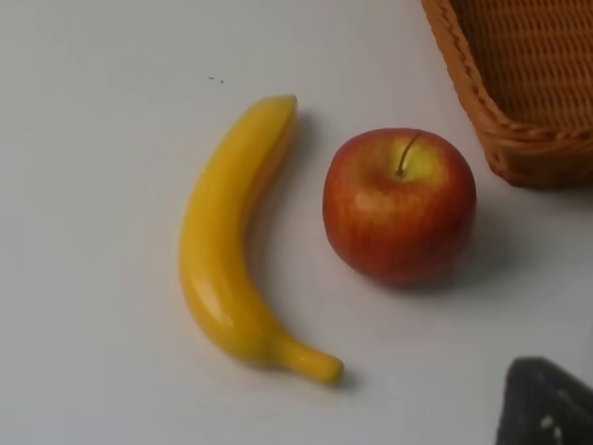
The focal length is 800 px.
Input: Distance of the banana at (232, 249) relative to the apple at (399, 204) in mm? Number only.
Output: 91
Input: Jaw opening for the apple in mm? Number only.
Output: 76
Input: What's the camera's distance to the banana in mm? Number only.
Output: 424
